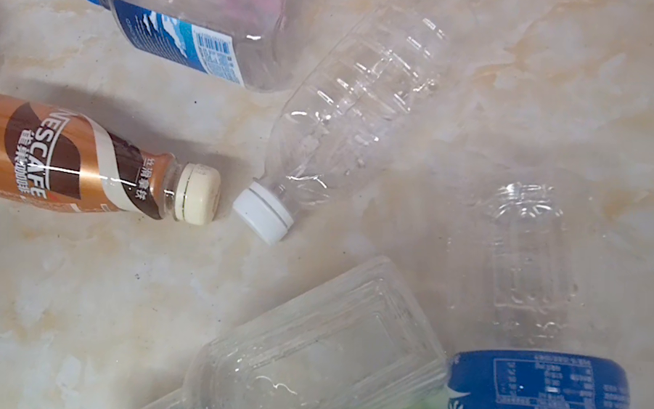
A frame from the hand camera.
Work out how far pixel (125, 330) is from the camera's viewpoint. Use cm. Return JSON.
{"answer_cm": 26.6}
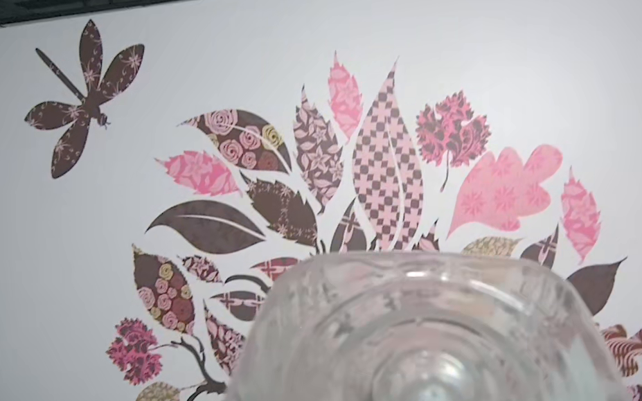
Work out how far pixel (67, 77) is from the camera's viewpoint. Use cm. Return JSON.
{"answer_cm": 71.7}
